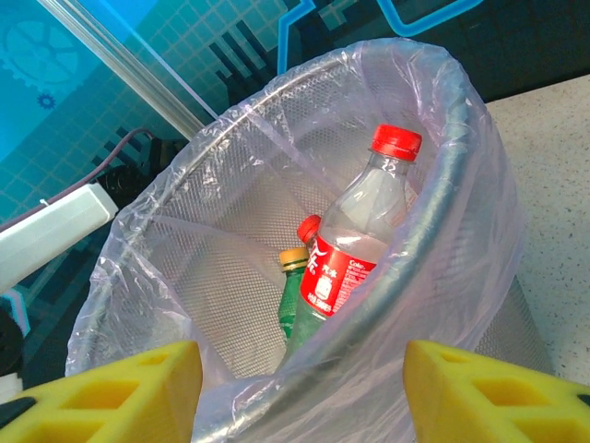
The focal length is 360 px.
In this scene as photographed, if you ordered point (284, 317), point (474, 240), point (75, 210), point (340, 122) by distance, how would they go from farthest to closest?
point (75, 210) > point (284, 317) > point (340, 122) > point (474, 240)

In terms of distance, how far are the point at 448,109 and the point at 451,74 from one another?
0.021m

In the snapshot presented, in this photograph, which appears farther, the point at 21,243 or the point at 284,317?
the point at 21,243

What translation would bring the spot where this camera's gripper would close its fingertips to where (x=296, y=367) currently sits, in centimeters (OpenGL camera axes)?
(-0.1, -0.6, -1.0)

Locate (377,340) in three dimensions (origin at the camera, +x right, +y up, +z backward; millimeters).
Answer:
(24, -33, -105)

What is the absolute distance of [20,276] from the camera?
41.6 cm

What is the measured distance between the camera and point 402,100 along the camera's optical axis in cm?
21.0

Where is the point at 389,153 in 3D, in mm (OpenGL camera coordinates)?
(59, 45, -229)

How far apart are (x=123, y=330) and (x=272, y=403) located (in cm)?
17.3

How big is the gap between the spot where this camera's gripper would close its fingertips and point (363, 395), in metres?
0.031

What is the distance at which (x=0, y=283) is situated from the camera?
398 millimetres

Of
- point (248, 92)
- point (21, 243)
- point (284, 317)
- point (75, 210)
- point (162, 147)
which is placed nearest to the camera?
point (284, 317)

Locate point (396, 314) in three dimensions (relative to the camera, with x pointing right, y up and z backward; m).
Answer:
(0.030, -0.026, -0.107)

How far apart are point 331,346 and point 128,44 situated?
33.55 inches

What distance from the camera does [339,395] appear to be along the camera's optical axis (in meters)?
0.105

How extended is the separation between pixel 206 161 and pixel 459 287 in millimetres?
243

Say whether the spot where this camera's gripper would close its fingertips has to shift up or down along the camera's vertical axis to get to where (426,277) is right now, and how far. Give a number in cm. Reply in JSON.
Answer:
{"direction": "up", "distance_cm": 1.9}

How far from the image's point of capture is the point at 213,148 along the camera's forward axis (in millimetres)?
313

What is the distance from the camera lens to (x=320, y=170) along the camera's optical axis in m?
0.322

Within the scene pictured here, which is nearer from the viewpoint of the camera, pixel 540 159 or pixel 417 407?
pixel 417 407

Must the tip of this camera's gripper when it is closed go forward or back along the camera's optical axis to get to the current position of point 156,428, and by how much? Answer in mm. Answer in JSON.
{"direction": "back", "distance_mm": 27}

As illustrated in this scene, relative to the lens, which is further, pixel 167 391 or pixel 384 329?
pixel 384 329

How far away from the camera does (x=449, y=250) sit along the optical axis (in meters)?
0.117

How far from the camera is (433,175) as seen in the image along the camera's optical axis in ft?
0.389

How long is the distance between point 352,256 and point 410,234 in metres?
0.121

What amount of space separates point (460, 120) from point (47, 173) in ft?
2.527

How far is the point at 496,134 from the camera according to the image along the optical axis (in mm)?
150
